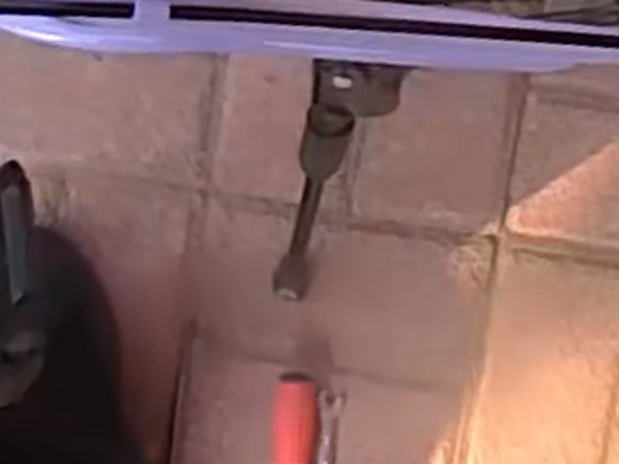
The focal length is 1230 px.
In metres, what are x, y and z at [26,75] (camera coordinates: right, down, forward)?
(-0.200, -0.110, 0.868)

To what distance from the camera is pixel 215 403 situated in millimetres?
846

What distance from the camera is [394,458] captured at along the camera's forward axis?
83.3cm

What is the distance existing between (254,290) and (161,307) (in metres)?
0.07

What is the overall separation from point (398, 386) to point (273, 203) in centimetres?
15.1

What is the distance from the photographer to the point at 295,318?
0.84 m

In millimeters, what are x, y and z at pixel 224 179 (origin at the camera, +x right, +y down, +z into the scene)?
(-59, -36, 846)

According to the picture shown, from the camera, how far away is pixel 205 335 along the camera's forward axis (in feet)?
2.79

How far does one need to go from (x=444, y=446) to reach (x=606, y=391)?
0.372ft

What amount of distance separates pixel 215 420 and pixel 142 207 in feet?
0.52

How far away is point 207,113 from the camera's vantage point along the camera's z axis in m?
0.85

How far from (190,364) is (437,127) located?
0.23 m

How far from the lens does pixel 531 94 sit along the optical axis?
830 mm

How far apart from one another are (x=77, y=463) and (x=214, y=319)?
175mm

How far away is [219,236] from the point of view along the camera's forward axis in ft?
2.79

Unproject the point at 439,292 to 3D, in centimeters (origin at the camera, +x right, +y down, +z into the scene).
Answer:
(8.7, 4.1, 82.9)

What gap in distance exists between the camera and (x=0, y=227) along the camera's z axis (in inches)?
18.66

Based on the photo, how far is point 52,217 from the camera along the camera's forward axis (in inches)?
33.96
